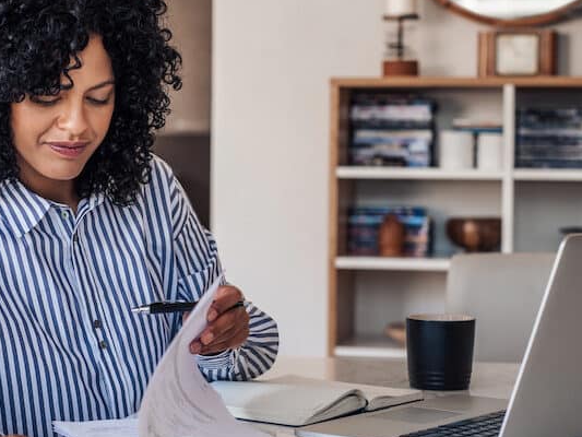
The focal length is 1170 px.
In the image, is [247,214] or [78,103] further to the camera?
[247,214]

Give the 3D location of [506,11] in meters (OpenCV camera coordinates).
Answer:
(0.60, -0.58, 3.34)

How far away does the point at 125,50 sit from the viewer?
1506 millimetres

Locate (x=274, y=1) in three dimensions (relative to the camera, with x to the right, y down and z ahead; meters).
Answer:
(-0.05, -0.64, 3.48)

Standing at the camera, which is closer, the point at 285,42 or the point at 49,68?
the point at 49,68

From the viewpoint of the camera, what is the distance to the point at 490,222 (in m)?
3.19

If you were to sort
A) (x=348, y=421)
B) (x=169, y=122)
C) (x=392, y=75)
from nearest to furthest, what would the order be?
(x=348, y=421) < (x=392, y=75) < (x=169, y=122)

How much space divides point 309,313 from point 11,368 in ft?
7.23

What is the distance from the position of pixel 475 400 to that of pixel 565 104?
208 cm

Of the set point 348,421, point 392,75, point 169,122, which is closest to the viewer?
point 348,421

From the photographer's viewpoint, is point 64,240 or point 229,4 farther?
point 229,4

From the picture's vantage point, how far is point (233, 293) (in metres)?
1.33

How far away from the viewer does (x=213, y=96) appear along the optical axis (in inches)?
137

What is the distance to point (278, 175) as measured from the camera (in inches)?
138

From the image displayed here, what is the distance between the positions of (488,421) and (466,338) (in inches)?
9.3

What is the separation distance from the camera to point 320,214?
3.48 m

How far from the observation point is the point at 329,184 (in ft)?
10.3

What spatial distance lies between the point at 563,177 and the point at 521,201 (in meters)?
0.32

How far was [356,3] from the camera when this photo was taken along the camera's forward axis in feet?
11.3

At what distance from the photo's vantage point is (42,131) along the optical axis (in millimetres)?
1371

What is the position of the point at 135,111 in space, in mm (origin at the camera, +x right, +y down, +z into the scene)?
(-211, -145, 1582)

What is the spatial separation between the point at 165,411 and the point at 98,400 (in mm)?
318

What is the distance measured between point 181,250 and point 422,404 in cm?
42
